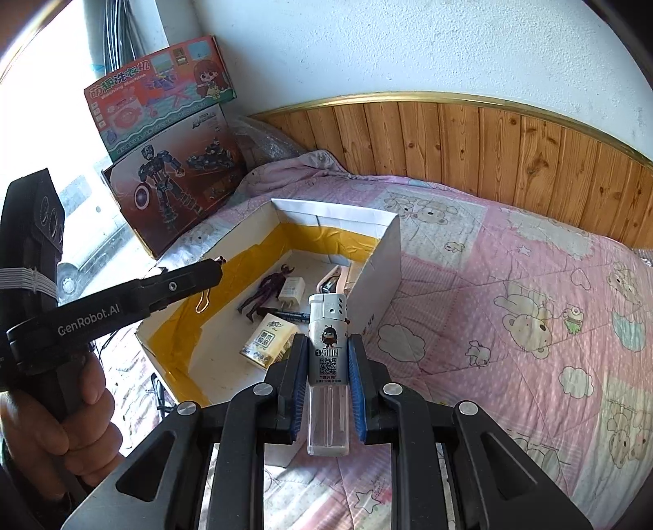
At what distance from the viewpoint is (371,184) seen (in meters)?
0.614

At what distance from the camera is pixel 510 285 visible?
30.8 centimetres

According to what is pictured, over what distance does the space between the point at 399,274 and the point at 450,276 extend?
85 mm

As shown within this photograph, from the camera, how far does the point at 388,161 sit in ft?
1.896

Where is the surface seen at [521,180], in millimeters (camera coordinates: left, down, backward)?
(-417, -204, -386)

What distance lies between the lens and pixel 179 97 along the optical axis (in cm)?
53.1

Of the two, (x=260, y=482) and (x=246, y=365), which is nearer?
(x=260, y=482)

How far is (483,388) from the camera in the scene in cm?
22.6

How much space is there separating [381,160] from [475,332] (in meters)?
0.486

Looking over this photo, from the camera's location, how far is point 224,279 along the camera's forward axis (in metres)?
0.369

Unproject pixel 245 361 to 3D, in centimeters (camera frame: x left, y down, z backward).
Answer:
(11.6, 12.1, -33.4)

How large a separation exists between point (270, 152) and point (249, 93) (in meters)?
0.249

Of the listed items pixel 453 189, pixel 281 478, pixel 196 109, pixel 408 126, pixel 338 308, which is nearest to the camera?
pixel 338 308

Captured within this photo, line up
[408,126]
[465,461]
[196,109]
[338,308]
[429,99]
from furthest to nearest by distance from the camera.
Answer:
[196,109]
[408,126]
[429,99]
[338,308]
[465,461]

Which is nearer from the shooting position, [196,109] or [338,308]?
[338,308]

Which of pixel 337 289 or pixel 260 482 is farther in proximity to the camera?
pixel 337 289

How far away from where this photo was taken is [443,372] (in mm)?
258

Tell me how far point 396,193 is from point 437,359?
0.412 m

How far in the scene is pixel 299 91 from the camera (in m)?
0.558

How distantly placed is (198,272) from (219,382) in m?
0.241

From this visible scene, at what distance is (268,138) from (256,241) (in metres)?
0.460

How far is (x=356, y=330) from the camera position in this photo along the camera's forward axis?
26.6 centimetres

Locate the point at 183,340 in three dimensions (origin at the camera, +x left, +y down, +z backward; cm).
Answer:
(21.7, 9.8, -33.0)
